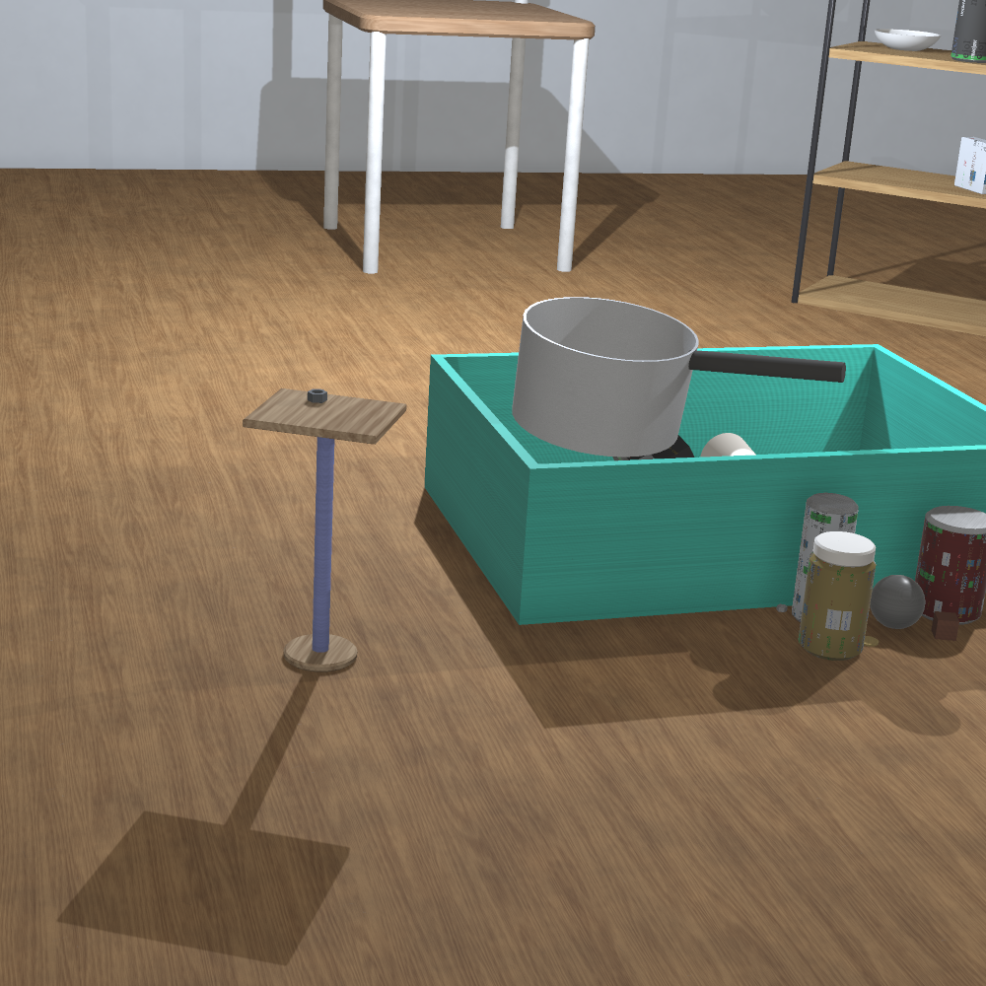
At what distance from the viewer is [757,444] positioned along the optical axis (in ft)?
7.12

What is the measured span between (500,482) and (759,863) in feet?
1.85

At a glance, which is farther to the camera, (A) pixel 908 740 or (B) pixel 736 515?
(B) pixel 736 515

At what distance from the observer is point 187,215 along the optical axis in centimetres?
348.5

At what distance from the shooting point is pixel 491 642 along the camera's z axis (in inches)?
65.92

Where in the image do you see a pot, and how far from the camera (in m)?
(621, 389), 1.819 m

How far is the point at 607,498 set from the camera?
1692 millimetres

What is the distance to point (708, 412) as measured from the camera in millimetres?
2133

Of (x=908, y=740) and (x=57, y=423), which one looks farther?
(x=57, y=423)

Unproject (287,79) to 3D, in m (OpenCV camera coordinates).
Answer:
(-0.484, -0.975, 3.957)

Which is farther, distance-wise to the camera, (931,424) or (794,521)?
(931,424)

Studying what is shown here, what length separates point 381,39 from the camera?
2955 millimetres

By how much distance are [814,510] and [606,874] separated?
55.1cm

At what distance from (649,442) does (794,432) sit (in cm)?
38.3

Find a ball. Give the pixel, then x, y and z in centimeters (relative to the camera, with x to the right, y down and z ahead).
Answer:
[897,601], at (41.7, 11.2, 173.0)

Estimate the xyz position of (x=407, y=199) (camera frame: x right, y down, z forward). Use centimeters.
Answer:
(-19.2, -66.1, 378.3)

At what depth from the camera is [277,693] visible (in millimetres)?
1547

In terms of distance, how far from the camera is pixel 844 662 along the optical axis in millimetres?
1680

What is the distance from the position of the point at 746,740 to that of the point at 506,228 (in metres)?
2.19
